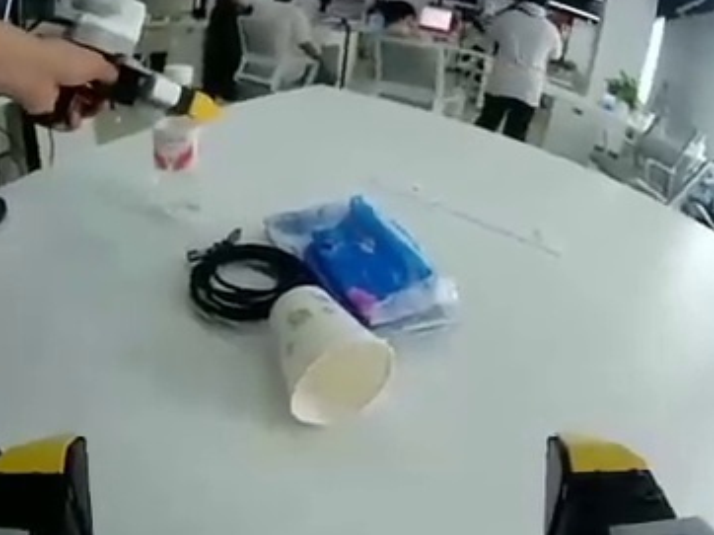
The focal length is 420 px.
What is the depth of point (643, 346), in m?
0.357
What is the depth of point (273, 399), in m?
0.284
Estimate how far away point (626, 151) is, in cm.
223.0
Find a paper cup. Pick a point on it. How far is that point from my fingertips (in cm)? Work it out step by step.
Where the fingertips would meet: at (350, 432), depth ≈ 12.8 cm
Paper cup: at (338, 364), depth ≈ 25.2 cm
Ahead = object depth - fingertip depth = 25.2 - 12.8 = 12.4 cm
Right of the fingertips ≈ 0.2 cm
Down from the fingertips ≈ 0.8 cm
Straight-line distance = sqrt(ahead^2 + right^2 + down^2) = sqrt(12.4^2 + 0.2^2 + 0.8^2) = 12.4 cm
